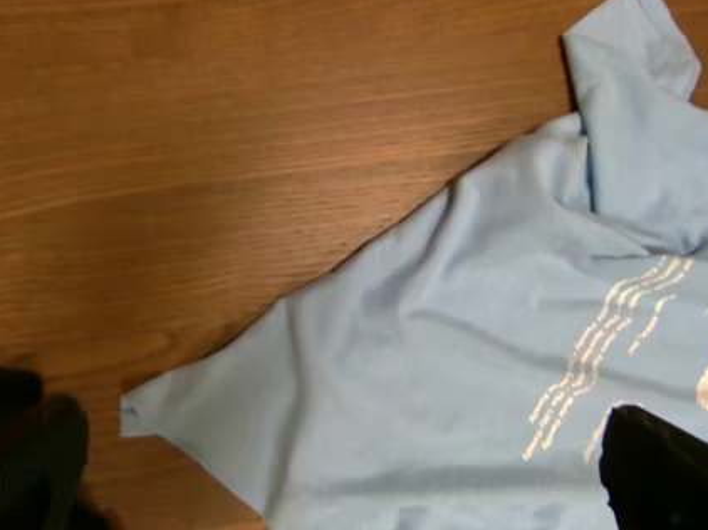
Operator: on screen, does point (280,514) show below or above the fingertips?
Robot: Below
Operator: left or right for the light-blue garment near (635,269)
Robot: Right
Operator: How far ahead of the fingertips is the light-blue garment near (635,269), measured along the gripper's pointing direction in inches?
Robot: 10.4 in
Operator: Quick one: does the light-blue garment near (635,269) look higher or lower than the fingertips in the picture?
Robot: Higher
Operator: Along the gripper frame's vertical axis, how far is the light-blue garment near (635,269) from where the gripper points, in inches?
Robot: 4.8 in down
